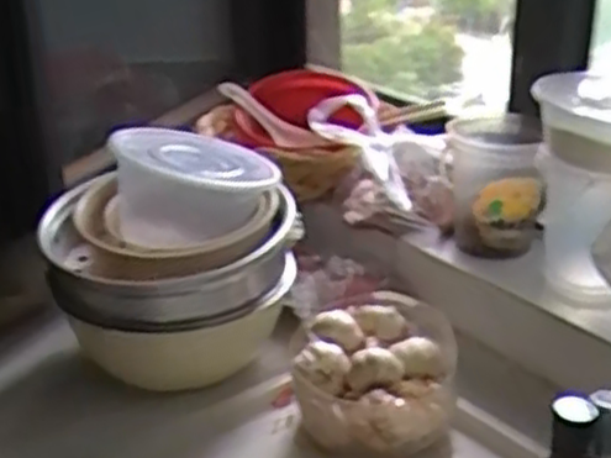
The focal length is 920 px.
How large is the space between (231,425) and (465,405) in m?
0.230

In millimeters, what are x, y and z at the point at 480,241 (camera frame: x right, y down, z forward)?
(191, 13, 1012)

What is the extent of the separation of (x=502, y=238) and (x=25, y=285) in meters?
0.531

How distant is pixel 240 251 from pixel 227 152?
0.431 feet

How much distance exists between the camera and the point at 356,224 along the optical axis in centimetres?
106.2

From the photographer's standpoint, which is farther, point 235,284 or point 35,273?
point 35,273

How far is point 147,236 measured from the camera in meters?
0.977

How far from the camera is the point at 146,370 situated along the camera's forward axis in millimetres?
928

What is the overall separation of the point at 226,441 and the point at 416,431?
0.598 ft

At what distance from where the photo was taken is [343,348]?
2.901 ft

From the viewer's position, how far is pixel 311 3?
4.869ft

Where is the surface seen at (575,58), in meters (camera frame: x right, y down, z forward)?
(0.288, -0.182, 0.990)

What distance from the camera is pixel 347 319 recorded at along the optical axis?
91.2 centimetres

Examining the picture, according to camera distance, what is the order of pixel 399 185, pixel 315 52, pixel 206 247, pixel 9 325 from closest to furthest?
1. pixel 206 247
2. pixel 399 185
3. pixel 9 325
4. pixel 315 52

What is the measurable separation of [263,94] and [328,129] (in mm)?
139

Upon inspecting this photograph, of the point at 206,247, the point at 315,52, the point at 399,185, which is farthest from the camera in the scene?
the point at 315,52

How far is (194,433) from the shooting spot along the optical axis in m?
0.883

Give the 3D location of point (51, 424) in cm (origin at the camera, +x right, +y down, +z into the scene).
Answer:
(-26.3, 20.2, 94.8)

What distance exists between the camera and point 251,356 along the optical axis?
37.82 inches

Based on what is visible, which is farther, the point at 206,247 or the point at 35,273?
the point at 35,273

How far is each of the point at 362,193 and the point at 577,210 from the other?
26.6 cm

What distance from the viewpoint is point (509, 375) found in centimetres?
93.2

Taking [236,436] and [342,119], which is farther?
[342,119]
